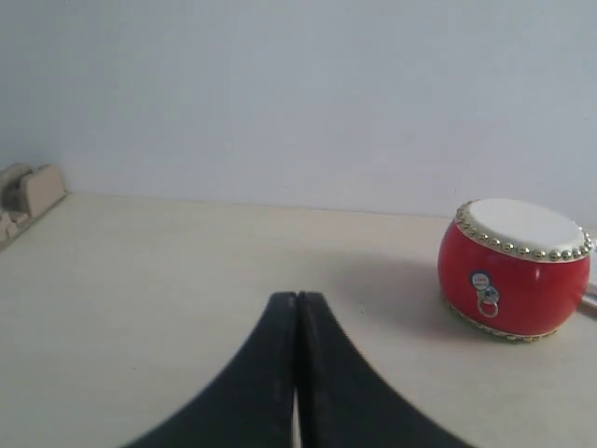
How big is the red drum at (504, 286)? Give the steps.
Real size ≈ 14.4 cm
Opposite edges: (488, 331), (536, 206)
Size in the image = sqrt((536 - 488)^2 + (331 - 206)^2) = 134 px
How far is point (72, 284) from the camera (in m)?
0.504
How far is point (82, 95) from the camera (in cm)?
64.6
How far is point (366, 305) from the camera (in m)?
0.497
